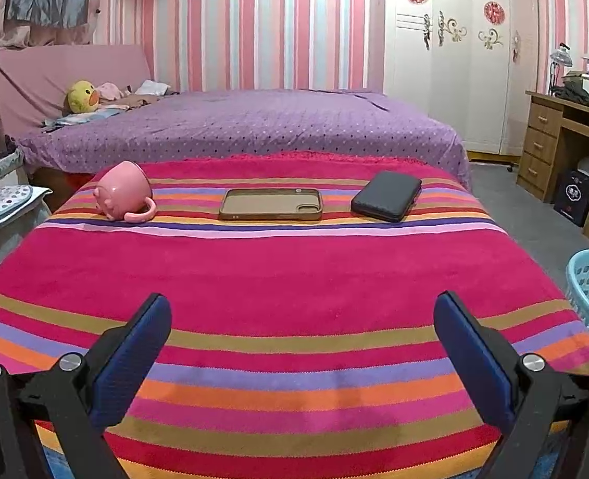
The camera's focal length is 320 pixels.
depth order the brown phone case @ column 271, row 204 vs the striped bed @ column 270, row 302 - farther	brown phone case
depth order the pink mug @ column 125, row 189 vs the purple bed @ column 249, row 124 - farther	purple bed
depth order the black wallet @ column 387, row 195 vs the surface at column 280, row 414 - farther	black wallet @ column 387, row 195
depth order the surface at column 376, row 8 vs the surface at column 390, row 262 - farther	surface at column 376, row 8
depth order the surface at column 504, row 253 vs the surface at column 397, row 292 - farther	surface at column 504, row 253
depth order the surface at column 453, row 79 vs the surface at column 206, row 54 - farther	surface at column 206, row 54
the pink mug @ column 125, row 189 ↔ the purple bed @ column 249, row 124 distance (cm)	84.6
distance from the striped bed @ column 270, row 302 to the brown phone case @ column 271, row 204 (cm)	20.7
